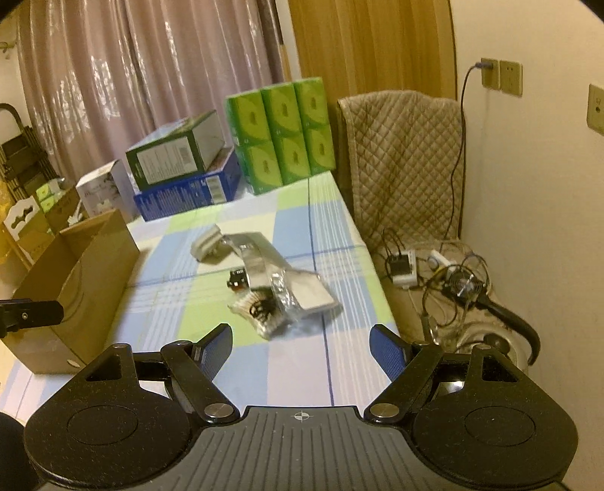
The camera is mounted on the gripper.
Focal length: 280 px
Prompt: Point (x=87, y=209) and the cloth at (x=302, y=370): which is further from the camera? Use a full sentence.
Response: Comparing how far point (x=87, y=209) and the cloth at (x=302, y=370) are from the camera, the farther is point (x=87, y=209).

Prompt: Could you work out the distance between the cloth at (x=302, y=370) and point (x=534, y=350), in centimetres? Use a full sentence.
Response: The vector from the cloth at (x=302, y=370) to point (x=534, y=350) has a length of 35.8 cm.

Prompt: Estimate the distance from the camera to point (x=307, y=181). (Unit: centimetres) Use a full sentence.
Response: From the look of it, point (x=307, y=181) is 72.9 cm from the camera.

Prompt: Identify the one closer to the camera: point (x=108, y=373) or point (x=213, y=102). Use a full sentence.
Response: Looking at point (x=108, y=373) and point (x=213, y=102), the camera sits closer to point (x=108, y=373).

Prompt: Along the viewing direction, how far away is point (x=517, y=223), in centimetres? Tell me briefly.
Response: Point (x=517, y=223) is at a depth of 60.4 cm.

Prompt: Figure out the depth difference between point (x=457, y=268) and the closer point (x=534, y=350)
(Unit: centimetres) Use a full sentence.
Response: The offset in depth of point (x=457, y=268) relative to point (x=534, y=350) is 47.4 cm.

